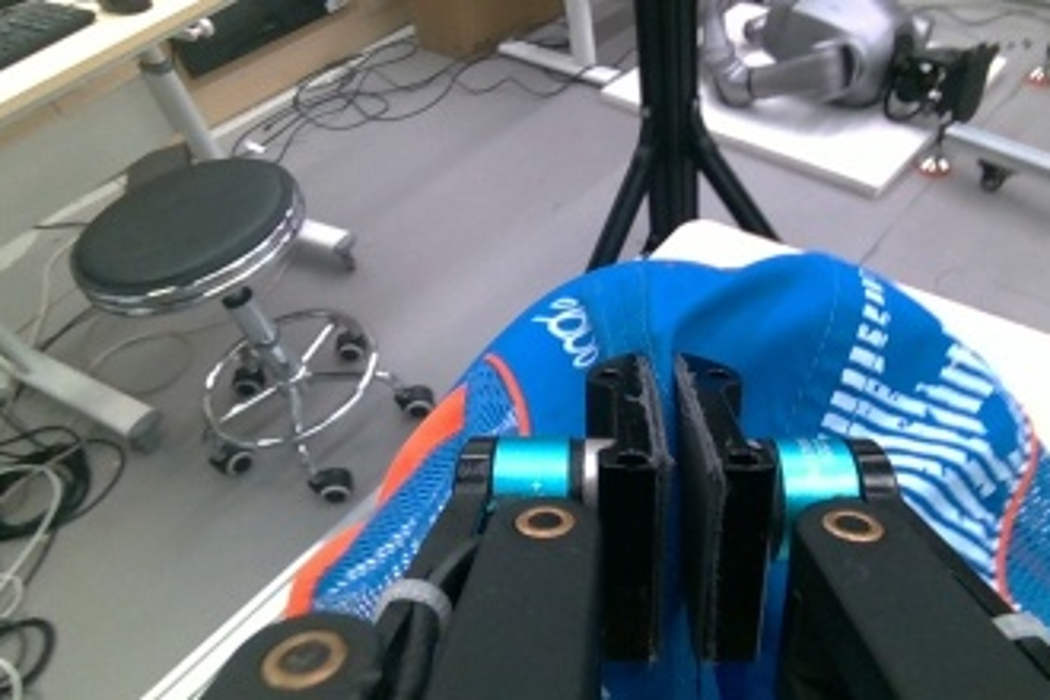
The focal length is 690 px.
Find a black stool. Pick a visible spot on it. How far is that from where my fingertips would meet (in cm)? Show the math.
Where the fingertips would meet: pixel (651, 427), depth ≈ 11.4 cm
Black stool: pixel (173, 249), depth ≈ 91.5 cm
Forward = object depth − fingertip depth = 91.5 − 11.4 = 80.1 cm
Right of the fingertips ≈ -56.8 cm
Down from the fingertips ≈ -18.3 cm
Total distance = √(forward² + right² + down²) = √(80.1² + (-56.8)² + (-18.3)²) = 99.9 cm
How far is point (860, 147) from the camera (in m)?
1.66
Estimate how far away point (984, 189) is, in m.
1.57
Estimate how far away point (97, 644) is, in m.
1.08
